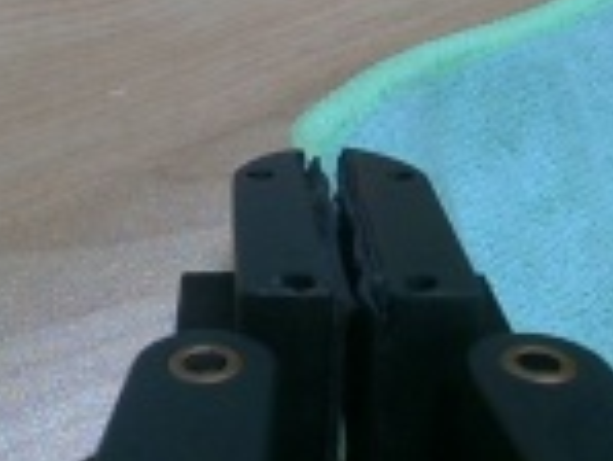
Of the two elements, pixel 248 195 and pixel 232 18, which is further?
pixel 232 18

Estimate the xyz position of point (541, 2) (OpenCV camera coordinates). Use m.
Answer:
(0.052, -0.051, 0.205)

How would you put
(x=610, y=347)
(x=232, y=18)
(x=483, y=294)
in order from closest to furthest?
(x=483, y=294), (x=610, y=347), (x=232, y=18)

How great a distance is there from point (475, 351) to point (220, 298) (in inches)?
1.18

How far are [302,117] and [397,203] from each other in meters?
0.070

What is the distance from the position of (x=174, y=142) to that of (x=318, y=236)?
6.7cm

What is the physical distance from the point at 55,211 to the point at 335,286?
71 mm

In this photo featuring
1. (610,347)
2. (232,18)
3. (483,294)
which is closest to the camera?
(483,294)

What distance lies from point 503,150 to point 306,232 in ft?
0.285

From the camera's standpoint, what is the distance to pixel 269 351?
3.10 inches

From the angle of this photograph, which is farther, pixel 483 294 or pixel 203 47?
pixel 203 47

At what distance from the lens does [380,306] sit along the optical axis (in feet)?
0.278

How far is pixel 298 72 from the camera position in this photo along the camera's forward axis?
0.570ft

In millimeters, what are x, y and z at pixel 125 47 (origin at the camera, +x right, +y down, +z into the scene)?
(-34, -34, 165)

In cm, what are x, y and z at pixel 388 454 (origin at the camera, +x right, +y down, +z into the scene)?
(0.8, 2.2, 8.6)

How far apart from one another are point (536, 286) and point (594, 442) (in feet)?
0.296

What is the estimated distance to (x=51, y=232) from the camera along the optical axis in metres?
0.142

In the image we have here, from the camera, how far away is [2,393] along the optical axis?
0.127 metres

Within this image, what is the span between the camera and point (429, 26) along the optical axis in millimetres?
191

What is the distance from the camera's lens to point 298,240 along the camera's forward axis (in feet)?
0.310

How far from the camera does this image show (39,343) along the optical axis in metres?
0.132

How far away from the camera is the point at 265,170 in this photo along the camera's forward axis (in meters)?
0.115
